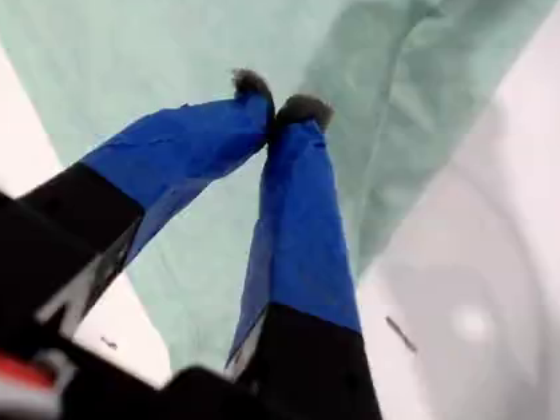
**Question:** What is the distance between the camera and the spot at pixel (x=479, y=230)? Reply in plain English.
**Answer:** Judging by eye, the spot at pixel (x=479, y=230) is 10.3 inches from the camera.

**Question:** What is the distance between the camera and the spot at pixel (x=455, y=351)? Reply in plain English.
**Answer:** Judging by eye, the spot at pixel (x=455, y=351) is 11.1 inches from the camera.

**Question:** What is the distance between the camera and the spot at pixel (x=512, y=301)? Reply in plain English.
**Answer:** Judging by eye, the spot at pixel (x=512, y=301) is 10.3 inches from the camera.

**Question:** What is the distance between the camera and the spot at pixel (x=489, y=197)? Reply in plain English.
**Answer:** Judging by eye, the spot at pixel (x=489, y=197) is 10.1 inches from the camera.

